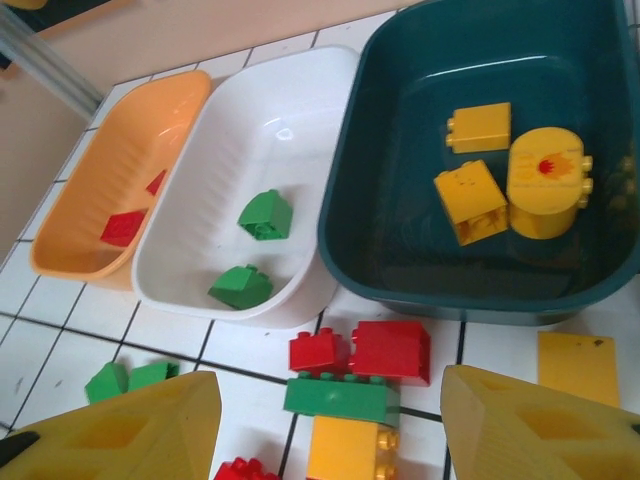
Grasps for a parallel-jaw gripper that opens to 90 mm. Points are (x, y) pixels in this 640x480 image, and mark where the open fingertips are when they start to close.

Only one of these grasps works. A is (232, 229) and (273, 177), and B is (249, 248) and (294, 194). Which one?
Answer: B

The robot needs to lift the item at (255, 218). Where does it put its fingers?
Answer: [[246, 248], [297, 194]]

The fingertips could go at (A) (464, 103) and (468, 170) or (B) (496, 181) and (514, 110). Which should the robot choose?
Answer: A

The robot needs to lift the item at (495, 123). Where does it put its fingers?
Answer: [[438, 142], [523, 117]]

